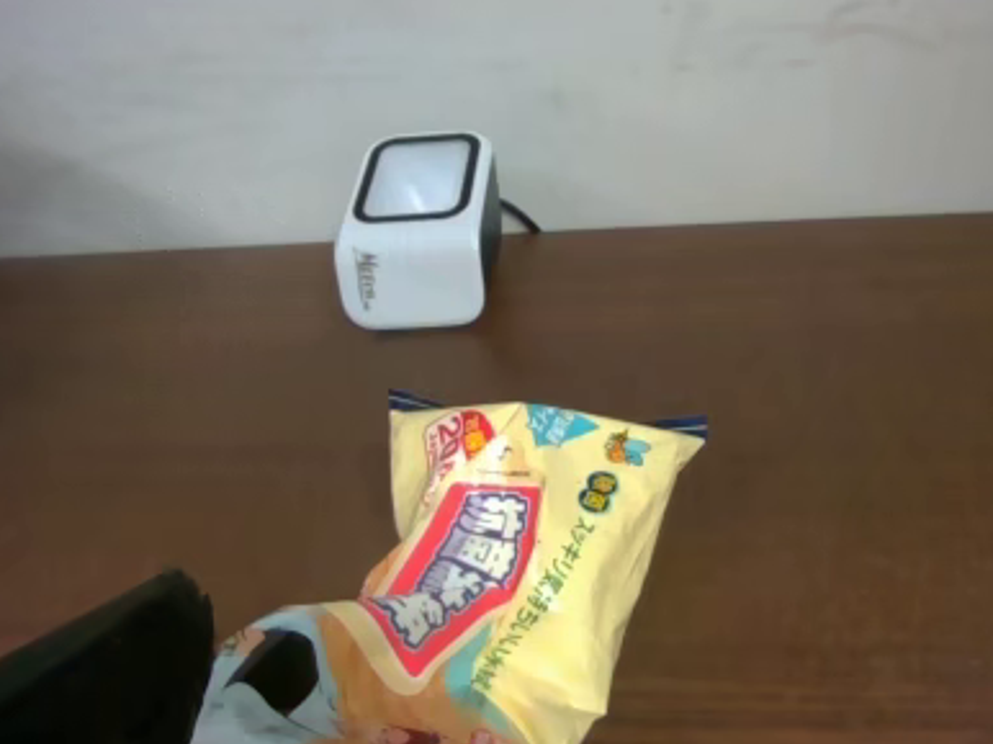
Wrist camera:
Prompt: How far is it, along the gripper's heading, from the fingertips to the packet? Report lengths in m.
Response: 0.110 m forward.

Prompt: How should I move, left or right, to get my gripper in line with the packet?
Response: Left, no doubt.

